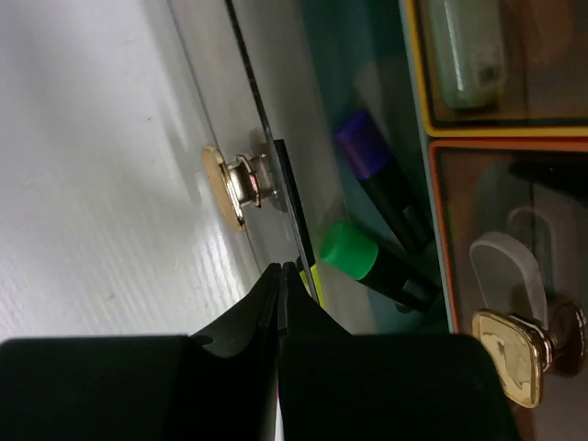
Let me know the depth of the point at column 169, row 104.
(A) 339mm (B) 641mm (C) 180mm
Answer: C
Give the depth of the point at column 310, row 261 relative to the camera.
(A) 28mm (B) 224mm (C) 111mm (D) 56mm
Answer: B
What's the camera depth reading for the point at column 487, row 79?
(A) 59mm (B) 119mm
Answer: B
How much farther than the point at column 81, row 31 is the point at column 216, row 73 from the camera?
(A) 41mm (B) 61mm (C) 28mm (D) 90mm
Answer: C
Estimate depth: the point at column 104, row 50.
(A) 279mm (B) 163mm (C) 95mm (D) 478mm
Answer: B
